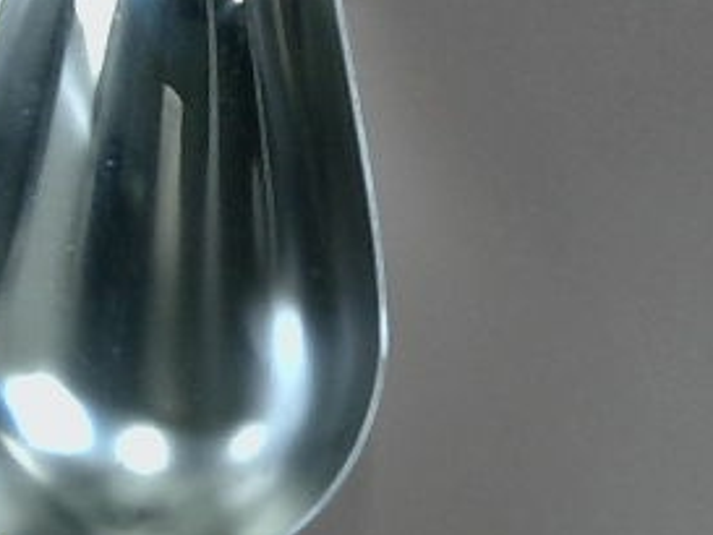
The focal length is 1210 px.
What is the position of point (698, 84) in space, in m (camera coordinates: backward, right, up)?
(-0.267, 0.074, 0.040)

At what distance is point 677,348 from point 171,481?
114 millimetres

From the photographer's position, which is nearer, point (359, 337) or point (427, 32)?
point (359, 337)

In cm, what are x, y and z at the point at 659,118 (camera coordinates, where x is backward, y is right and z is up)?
(-26.7, 6.6, 3.3)

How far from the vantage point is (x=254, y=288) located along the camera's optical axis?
258mm

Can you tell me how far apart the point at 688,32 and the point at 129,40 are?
12.2 cm

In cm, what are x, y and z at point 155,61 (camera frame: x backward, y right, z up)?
(-26.1, -4.4, 4.5)

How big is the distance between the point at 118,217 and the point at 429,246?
2.72 inches

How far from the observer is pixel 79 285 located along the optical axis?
26.0 centimetres

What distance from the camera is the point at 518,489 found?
0.888 feet

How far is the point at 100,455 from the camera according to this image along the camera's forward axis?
25.7cm

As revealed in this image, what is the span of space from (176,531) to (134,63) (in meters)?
0.10

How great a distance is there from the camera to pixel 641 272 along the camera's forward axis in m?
0.27

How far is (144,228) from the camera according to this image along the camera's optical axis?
0.852 feet

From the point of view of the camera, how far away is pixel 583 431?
0.27 m

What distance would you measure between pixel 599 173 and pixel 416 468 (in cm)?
7.7

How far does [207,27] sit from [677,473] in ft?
0.47

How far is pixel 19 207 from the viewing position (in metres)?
0.26

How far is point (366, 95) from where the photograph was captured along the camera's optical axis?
10.73 inches
